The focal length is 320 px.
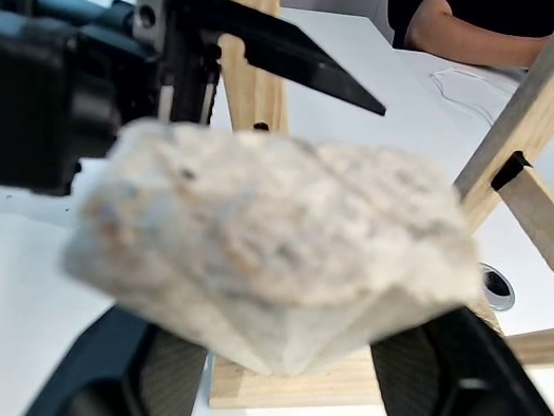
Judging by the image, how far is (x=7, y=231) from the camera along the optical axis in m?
0.266

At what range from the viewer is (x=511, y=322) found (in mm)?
251

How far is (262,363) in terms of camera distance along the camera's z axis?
7.4 cm

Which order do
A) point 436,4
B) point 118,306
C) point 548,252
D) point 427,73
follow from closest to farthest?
point 118,306 → point 548,252 → point 427,73 → point 436,4

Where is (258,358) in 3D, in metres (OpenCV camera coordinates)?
(-0.004, 0.035, 0.071)

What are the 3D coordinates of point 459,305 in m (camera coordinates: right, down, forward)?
(0.037, 0.020, 0.064)

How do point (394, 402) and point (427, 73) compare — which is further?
point (427, 73)

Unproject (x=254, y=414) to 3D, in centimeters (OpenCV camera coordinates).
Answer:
(-1.4, 12.9, 19.1)

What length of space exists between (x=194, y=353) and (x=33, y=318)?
0.213m

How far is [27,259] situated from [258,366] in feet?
0.849

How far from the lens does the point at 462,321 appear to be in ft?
0.201

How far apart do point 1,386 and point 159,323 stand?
216mm

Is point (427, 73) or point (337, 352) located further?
point (427, 73)

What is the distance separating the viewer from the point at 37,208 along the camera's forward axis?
0.284 meters

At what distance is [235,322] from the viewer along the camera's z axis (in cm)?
5.9

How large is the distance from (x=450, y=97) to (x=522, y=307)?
35.6 cm

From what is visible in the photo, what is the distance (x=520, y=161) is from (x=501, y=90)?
1.515 ft

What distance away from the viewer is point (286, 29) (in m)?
0.112

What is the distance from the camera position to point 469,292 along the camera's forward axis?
0.206 ft

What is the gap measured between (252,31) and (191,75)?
1.59 inches

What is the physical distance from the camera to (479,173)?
0.198 metres

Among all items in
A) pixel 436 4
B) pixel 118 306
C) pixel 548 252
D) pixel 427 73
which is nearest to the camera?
pixel 118 306

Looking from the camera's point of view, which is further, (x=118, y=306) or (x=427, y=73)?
(x=427, y=73)
